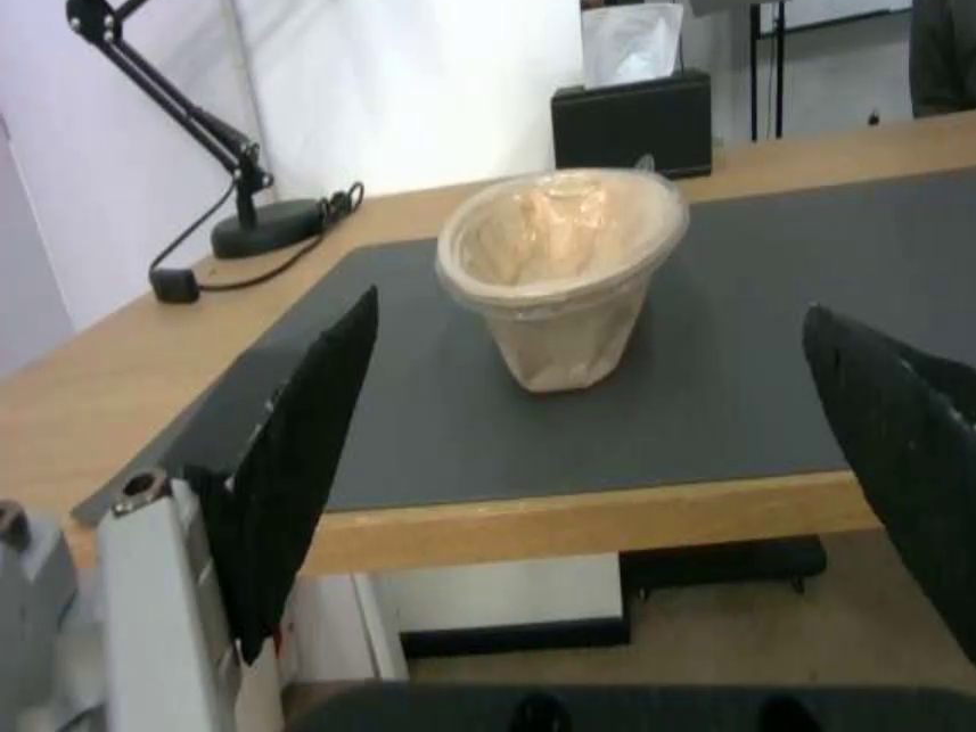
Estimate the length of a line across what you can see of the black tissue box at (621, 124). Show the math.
Actual span ≈ 19.1 cm
Edges: (553, 126), (710, 123)
Apparent span = √((710 − 553)² + (126 − 123)²) = 157 px
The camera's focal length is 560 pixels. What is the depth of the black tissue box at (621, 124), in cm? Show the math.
Distance from the camera = focal length × actual span / apparent span = 560 × 19.1 / 157 = 68.1 cm
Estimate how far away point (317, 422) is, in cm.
10.1
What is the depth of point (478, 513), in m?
0.266
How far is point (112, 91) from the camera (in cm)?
85.8
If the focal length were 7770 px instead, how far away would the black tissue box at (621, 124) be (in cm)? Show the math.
Distance from the camera = focal length × actual span / apparent span = 7770 × 19.1 / 157 = 945.3 cm
